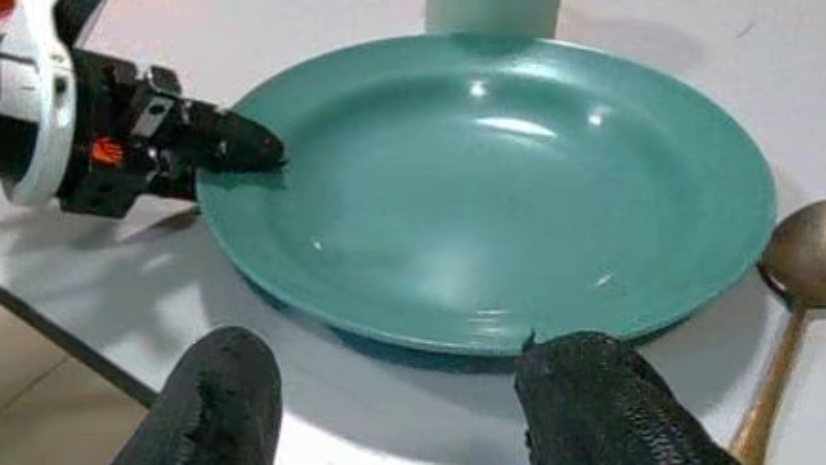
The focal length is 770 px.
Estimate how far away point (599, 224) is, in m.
0.33
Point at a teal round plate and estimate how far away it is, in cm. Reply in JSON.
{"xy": [481, 190], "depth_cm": 35.1}
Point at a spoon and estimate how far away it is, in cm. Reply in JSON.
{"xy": [823, 257], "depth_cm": 29.7}
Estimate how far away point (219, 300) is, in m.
0.31
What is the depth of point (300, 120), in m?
0.37
